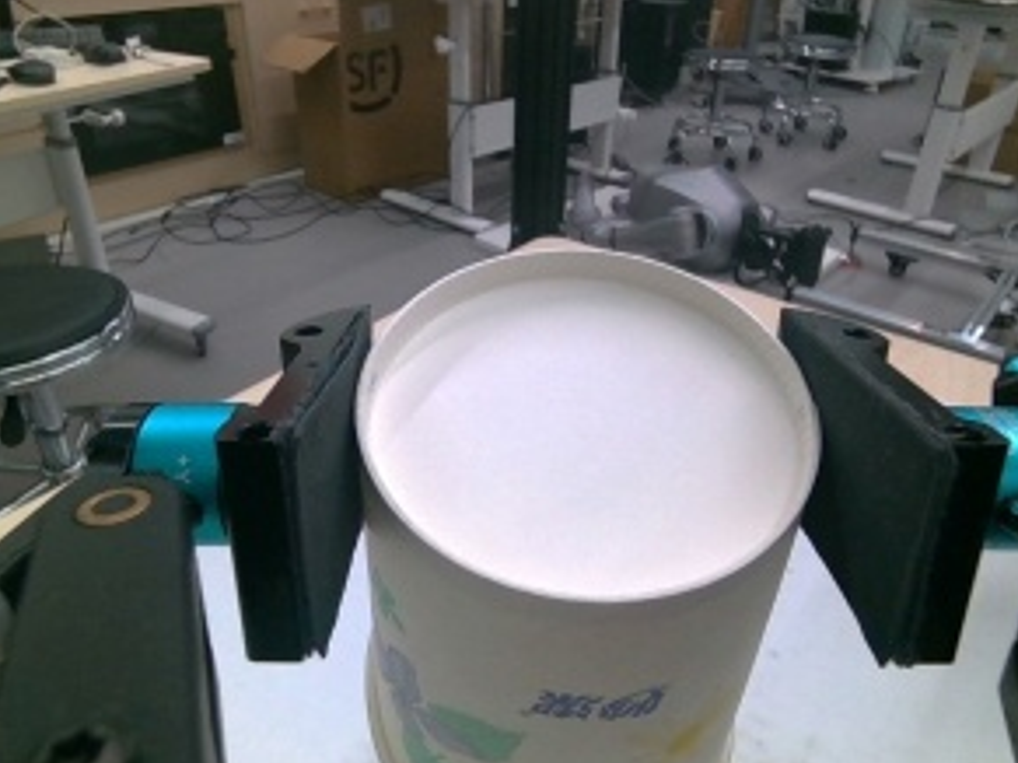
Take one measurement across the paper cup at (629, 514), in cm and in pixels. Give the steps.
Real span ≈ 4.7 cm
Endpoints: (369, 514), (799, 514)
Span in pixels = 799 - 369 = 430 px
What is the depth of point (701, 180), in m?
2.093
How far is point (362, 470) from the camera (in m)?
0.086
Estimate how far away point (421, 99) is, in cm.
266.0
